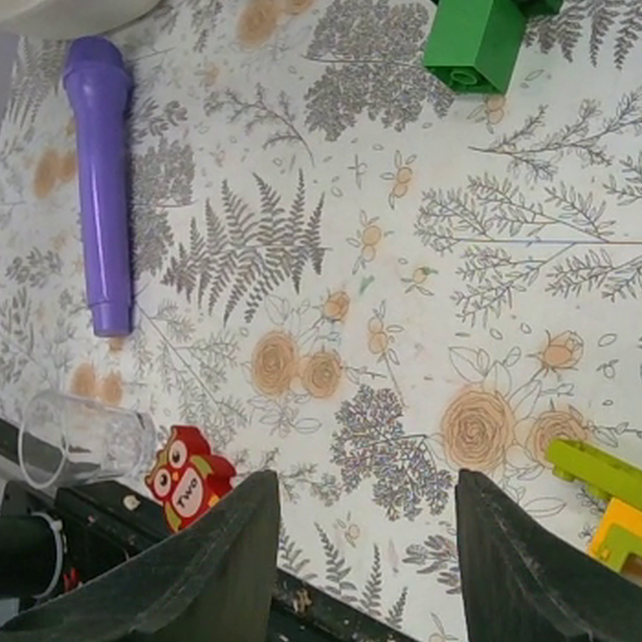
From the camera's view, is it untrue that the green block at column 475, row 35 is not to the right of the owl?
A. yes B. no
A

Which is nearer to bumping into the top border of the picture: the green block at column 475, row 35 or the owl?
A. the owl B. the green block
B

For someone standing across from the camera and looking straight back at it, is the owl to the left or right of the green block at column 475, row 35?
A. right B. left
A

